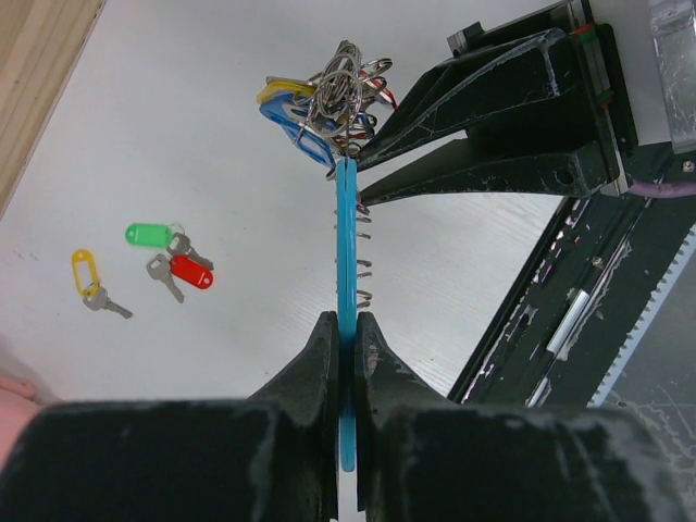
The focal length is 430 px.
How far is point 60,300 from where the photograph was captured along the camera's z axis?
43.6 centimetres

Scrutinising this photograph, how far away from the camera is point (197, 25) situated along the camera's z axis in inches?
16.37

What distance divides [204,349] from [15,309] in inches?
7.97

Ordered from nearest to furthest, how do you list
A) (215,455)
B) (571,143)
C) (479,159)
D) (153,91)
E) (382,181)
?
(215,455), (571,143), (479,159), (382,181), (153,91)

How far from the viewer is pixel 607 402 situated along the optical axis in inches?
17.07

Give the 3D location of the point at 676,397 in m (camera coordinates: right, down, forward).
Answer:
(0.331, 0.141, 0.431)

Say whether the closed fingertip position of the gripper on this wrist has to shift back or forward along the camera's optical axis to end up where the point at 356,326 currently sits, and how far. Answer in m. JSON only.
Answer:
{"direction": "back", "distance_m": 0.028}

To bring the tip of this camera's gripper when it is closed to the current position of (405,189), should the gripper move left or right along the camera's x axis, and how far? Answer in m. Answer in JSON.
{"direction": "right", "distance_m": 0.028}

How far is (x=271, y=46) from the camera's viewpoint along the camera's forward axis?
1.366 feet

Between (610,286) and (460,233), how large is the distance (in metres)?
0.16

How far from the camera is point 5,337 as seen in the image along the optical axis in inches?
17.28

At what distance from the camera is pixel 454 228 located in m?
0.43

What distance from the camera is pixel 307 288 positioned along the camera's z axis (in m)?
0.43

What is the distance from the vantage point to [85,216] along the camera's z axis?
1.410 ft

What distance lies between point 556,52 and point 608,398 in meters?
0.41

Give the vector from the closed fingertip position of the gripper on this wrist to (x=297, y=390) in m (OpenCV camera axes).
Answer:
(-0.008, 0.005, -0.071)

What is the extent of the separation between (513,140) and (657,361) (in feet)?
1.21

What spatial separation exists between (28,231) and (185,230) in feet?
0.54

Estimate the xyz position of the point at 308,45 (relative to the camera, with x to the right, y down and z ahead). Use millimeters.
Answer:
(-46, -212, 416)

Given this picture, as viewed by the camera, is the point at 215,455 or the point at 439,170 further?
the point at 439,170

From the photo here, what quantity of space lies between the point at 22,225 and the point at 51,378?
0.16 meters

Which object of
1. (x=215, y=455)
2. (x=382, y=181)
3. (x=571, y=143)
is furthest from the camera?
(x=382, y=181)

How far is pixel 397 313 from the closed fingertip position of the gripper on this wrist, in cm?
29.0

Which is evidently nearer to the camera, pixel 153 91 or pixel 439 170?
pixel 439 170

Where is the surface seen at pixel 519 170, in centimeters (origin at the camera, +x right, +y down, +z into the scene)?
(7.1, -3.9, 18.3)

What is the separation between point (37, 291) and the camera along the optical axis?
436 mm

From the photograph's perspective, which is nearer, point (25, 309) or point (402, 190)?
point (402, 190)
